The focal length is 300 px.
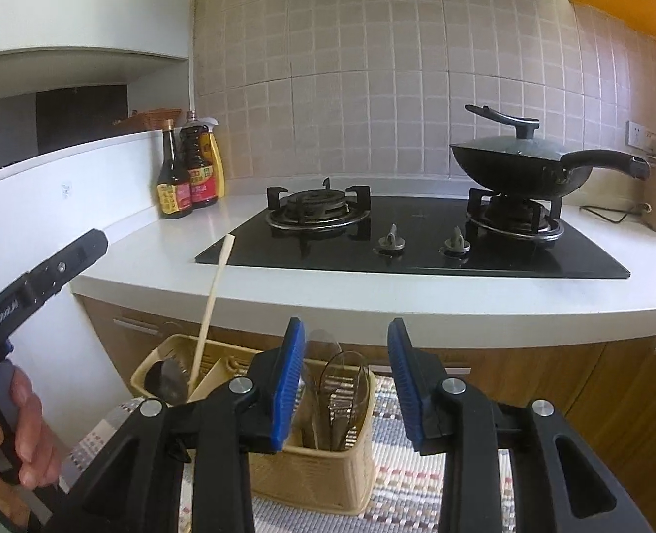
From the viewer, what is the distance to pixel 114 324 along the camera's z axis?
19.57 inches

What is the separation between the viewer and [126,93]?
841 mm

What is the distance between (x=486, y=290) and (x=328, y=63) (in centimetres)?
73.8

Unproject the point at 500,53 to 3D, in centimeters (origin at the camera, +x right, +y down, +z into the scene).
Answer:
(46.9, -58.9, 58.1)

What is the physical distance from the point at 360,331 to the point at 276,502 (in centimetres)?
21.1

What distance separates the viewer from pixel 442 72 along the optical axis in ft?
2.15

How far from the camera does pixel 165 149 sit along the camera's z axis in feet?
2.26

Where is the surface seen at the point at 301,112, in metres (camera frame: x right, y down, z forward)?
(-0.081, -0.445, 0.797)

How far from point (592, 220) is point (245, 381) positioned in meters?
0.86

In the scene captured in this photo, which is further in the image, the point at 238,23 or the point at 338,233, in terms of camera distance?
the point at 238,23

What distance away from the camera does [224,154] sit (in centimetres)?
90.7

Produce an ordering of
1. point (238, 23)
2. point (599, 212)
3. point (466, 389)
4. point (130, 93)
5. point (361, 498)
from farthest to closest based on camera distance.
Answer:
1. point (130, 93)
2. point (238, 23)
3. point (599, 212)
4. point (361, 498)
5. point (466, 389)

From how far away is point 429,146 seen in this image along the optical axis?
29.93 inches

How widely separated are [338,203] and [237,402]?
0.55 meters

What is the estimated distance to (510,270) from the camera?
364 millimetres

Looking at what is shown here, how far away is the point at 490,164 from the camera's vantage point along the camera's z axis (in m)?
0.44

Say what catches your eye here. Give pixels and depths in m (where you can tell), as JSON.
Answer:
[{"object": "black gas hob", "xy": [413, 241], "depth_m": 0.472}, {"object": "striped rug", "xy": [398, 517]}, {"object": "lidded black wok", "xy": [521, 163], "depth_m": 0.388}, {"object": "clear plastic spoon", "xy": [347, 389]}]

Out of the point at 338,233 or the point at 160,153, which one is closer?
the point at 338,233
